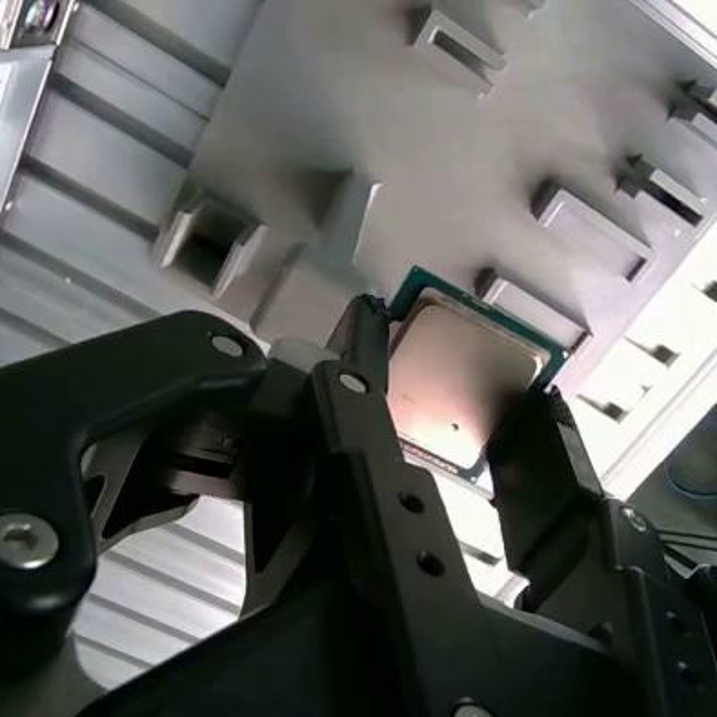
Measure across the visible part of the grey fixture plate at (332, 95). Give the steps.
Real span ≈ 21.5 cm
Edges: (251, 32), (695, 238)
Span in the image = sqrt((695 - 251)^2 + (238 - 32)^2) = 489 px
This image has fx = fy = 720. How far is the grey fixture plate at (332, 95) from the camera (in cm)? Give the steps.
Distance from the camera = focal length * real span / span in the image = 720 * 21.5 / 489 = 31.7 cm
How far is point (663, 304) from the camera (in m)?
0.358
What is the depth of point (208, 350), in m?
0.103
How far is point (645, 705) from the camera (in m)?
0.079
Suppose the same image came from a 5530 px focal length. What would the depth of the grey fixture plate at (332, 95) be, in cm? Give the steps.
Distance from the camera = focal length * real span / span in the image = 5530 * 21.5 / 489 = 243.1 cm
